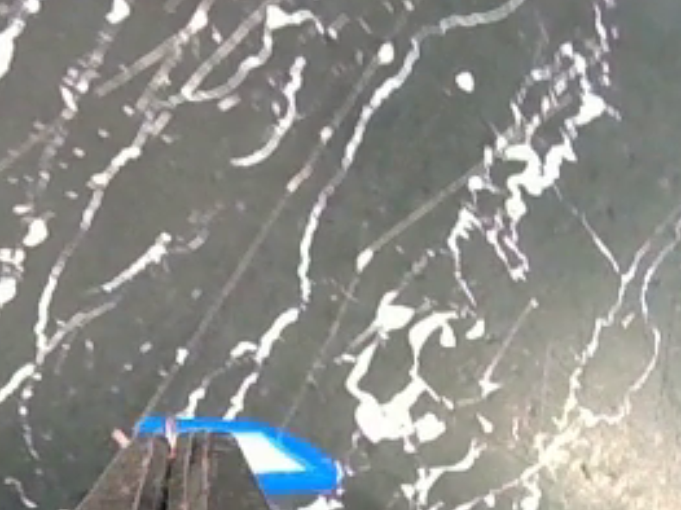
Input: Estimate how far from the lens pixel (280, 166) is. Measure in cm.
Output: 32.1 centimetres.
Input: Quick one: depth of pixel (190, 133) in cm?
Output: 33.2 centimetres.
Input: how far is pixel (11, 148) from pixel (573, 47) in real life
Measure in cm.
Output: 18.6 centimetres.
